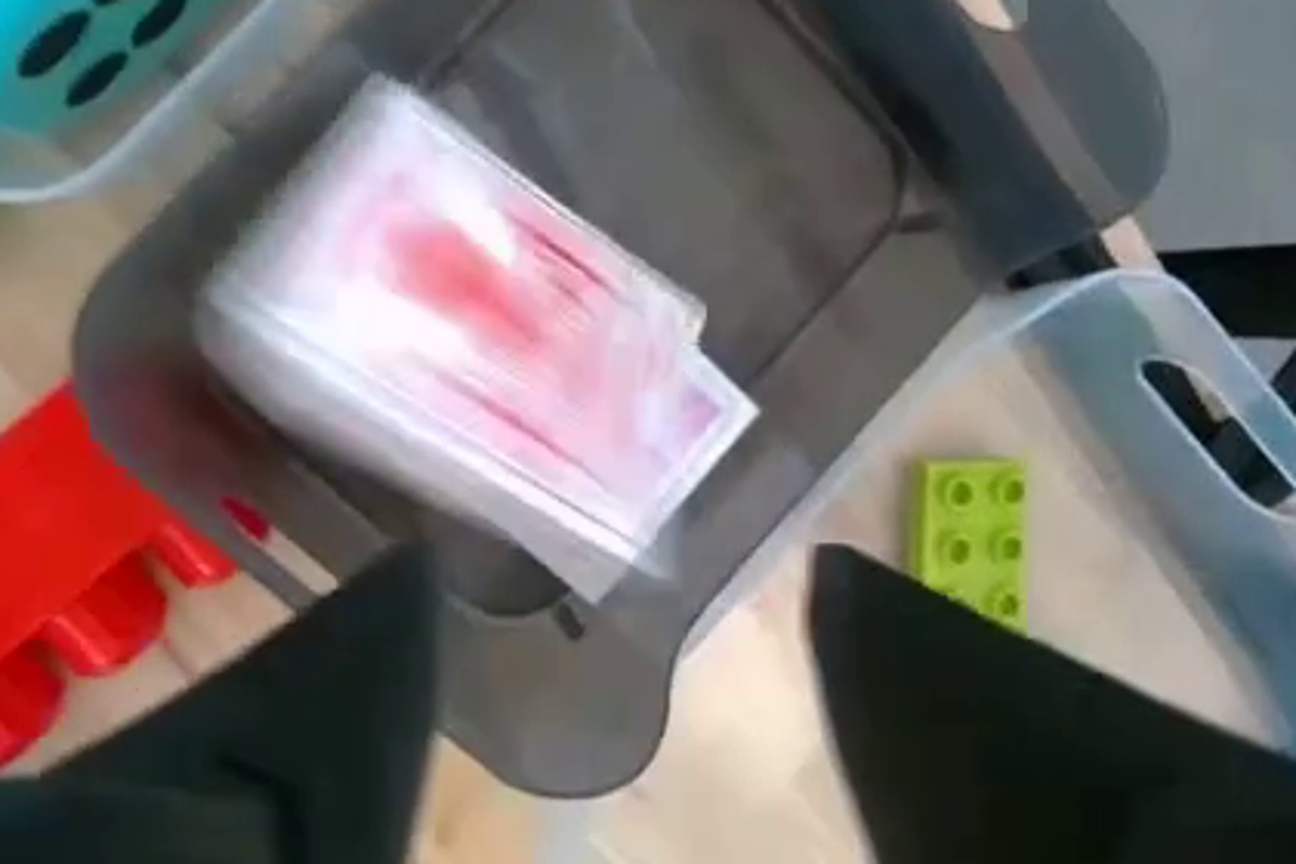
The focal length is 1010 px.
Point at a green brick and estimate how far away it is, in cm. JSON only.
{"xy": [970, 526], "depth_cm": 28.2}
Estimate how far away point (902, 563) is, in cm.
29.3
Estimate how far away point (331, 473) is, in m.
0.254
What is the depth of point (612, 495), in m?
0.238
